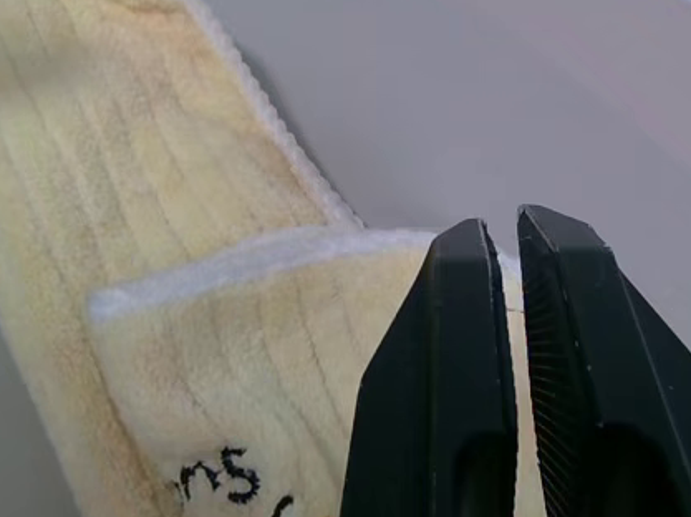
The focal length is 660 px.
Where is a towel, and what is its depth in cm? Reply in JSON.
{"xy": [196, 300], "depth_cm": 17.7}
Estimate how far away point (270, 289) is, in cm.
18.2
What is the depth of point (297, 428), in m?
0.167
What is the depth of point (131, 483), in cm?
16.0
